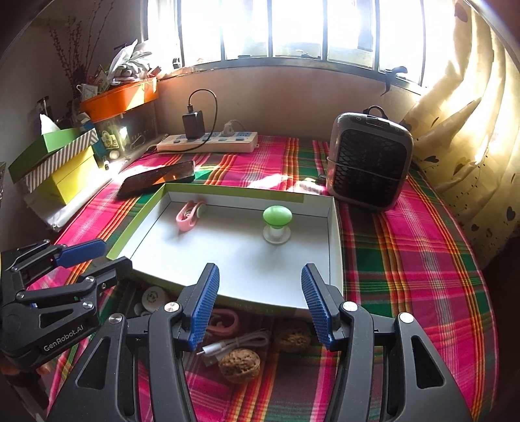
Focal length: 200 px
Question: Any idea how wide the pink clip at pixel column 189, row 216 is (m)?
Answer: About 0.027 metres.

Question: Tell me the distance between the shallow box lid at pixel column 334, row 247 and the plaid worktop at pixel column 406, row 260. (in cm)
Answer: About 11.2 centimetres.

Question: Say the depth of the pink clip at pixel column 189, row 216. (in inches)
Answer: About 9.4 inches.

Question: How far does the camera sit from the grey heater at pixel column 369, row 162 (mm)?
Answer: About 223 millimetres.

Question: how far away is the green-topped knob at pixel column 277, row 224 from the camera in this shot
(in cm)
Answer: About 20.9 centimetres.

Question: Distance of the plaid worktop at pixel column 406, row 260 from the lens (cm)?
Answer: About 19.9 centimetres.

